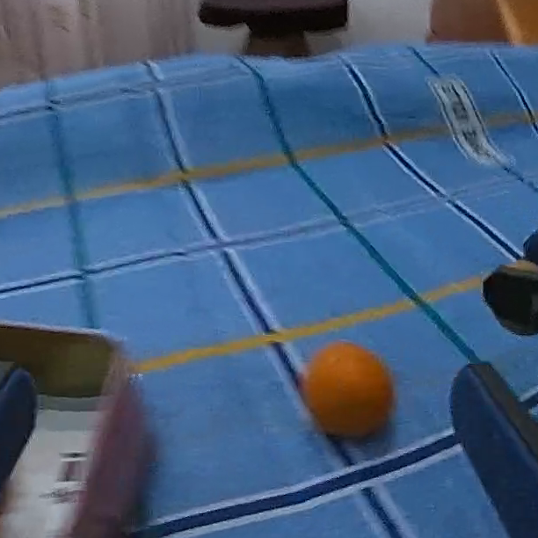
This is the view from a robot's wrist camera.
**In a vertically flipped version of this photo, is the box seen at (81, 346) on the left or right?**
left

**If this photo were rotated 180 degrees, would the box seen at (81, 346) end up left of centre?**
no

